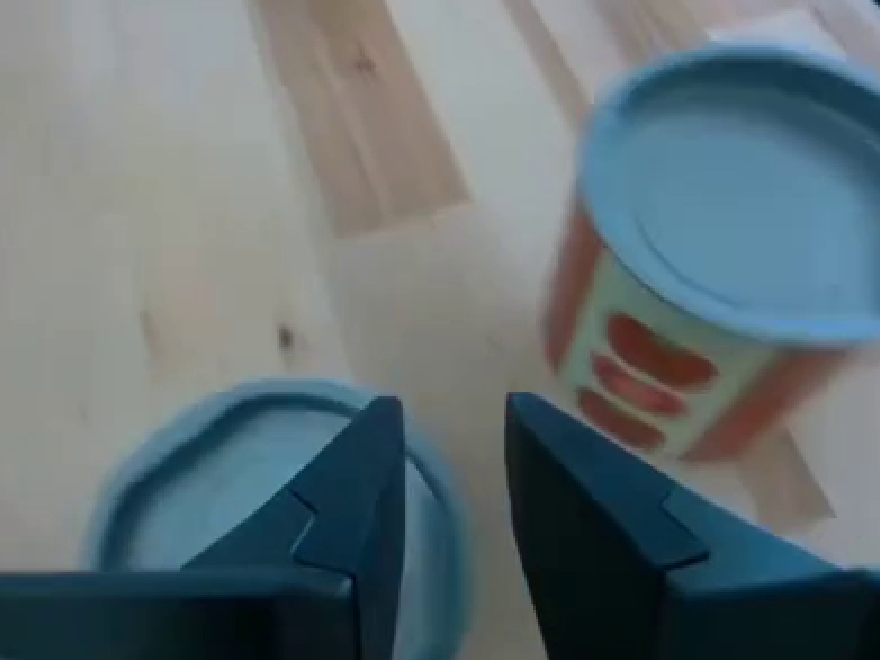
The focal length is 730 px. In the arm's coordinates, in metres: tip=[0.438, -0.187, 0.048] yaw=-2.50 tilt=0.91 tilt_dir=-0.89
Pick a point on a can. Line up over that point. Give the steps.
Can: at (770, 246)
Where the gripper would land: (447, 520)
Error right in the picture ≈ 0.054 m
Error up in the picture ≈ 0.029 m
Picture right, in the arm's axes = (cos(yaw), sin(yaw)) = (cos(-2.50), sin(-2.50)) = (-0.801, -0.598)
Picture up, in the arm's axes = (-sin(yaw), cos(yaw)) = (0.598, -0.801)
Move = error right × picture right + error up × picture up = 0.054 × (-0.801, -0.598) + 0.029 × (0.598, -0.801) = (-0.026, -0.056) m
Goal = tip + move = (0.438, -0.187) + (-0.026, -0.056) = (0.412, -0.243) m
Distance to move = √((-0.026)² + (-0.056)²) = 0.062 m
Lined up to begin with (within 0.02 m)? 0.062 ≥ 0.02, so no
